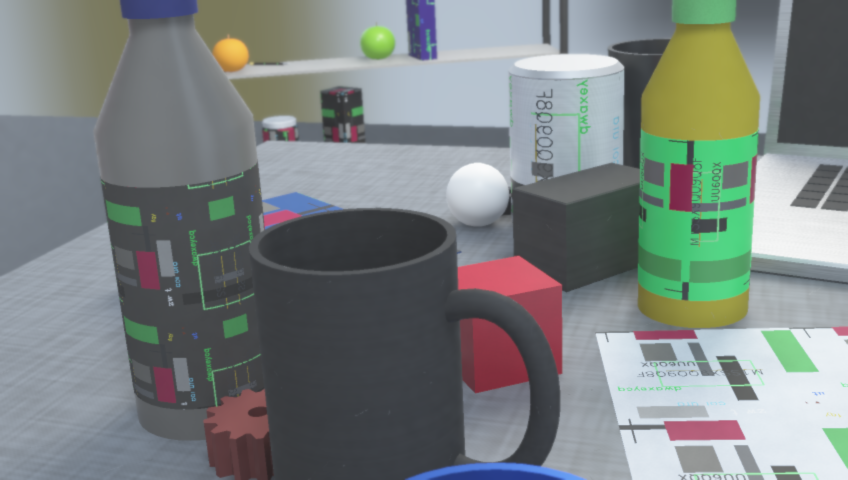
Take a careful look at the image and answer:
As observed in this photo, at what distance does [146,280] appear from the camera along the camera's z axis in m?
0.41

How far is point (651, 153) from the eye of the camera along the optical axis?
0.51 metres

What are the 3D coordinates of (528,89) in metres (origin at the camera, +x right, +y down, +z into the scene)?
(0.065, -0.094, 0.636)

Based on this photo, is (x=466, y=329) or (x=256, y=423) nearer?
(x=256, y=423)

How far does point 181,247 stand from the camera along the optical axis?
408mm

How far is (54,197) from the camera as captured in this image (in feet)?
14.25

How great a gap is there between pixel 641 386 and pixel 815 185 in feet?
1.03

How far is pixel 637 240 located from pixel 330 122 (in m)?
1.80

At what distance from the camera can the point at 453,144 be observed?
4904 millimetres

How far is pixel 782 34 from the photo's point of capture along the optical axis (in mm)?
784

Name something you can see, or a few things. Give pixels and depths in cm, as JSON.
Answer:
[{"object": "block", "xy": [579, 224], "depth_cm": 56.7}]

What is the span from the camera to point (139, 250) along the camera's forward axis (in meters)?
0.41

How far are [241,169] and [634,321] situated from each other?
9.05 inches

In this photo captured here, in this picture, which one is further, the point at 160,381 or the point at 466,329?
the point at 466,329

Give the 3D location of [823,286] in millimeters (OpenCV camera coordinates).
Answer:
(222, 26, 564)

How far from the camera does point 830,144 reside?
772 mm

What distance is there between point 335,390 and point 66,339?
27.8 centimetres

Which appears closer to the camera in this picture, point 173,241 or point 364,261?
point 364,261
